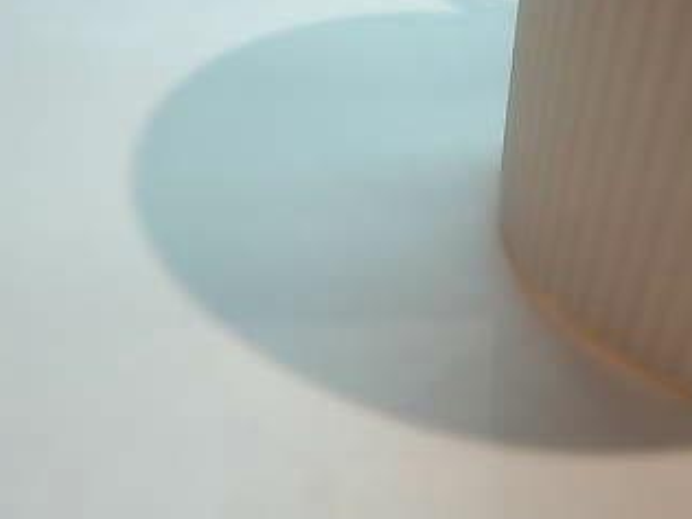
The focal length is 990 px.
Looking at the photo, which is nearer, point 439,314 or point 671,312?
point 671,312

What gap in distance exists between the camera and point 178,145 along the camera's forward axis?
38.5 centimetres

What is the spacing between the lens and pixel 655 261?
10.86 inches

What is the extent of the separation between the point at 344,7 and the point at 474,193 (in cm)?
16.6

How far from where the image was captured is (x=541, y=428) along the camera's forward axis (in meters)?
0.279

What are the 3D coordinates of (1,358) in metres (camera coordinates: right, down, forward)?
(-0.096, 0.028, 0.292)

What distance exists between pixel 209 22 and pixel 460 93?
0.123 meters

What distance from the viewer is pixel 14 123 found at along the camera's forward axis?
0.389 meters

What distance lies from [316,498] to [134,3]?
30.1 centimetres

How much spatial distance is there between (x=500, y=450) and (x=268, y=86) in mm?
213

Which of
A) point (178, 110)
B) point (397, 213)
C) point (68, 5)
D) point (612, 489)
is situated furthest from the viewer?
point (68, 5)

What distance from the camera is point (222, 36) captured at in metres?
0.459

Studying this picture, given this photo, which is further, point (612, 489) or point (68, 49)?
point (68, 49)

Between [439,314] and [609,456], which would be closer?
[609,456]

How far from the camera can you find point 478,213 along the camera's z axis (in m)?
0.362

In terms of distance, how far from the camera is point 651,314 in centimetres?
28.5

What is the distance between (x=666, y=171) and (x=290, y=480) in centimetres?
13.0

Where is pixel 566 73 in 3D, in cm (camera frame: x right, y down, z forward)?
(6.4, -5.4, 28.5)

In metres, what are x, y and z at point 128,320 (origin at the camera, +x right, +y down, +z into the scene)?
(-0.064, 0.018, 0.306)

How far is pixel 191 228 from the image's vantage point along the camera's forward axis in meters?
0.344

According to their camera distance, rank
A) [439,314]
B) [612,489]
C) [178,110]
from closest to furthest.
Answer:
[612,489]
[439,314]
[178,110]

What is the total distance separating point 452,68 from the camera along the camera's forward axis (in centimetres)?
45.2

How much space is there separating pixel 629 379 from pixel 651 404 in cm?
1.1
